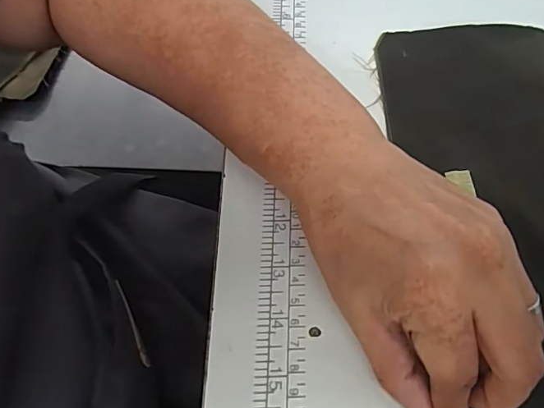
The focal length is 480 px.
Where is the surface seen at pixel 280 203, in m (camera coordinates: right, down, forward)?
(0.006, -0.002, 0.268)

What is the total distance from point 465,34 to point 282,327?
22.5 centimetres

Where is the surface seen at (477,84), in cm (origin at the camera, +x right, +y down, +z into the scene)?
(13.4, -7.8, 28.9)

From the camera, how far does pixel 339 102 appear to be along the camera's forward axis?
21.8 centimetres

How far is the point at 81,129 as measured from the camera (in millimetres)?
603

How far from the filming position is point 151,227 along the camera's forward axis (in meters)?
0.44

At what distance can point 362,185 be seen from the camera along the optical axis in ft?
0.65

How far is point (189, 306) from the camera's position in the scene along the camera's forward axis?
1.417 ft

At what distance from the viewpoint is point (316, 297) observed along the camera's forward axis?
0.25 meters

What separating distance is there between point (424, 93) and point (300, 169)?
132 mm

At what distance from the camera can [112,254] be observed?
42.0cm

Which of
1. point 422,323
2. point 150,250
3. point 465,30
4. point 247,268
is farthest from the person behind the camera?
point 150,250

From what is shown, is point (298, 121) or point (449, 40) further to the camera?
point (449, 40)

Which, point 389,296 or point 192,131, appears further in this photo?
point 192,131

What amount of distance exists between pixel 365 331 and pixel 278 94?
0.364ft

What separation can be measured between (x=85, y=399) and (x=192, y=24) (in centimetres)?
23.9

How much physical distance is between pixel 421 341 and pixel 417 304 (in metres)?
0.02

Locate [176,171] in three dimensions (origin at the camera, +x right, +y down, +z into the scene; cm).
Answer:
(-10.9, -4.2, 58.2)

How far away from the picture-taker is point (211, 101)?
0.23 meters

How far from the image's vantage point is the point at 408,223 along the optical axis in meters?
0.18

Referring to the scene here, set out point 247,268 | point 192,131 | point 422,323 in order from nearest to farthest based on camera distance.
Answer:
point 422,323 < point 247,268 < point 192,131

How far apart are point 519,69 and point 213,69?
0.674 feet
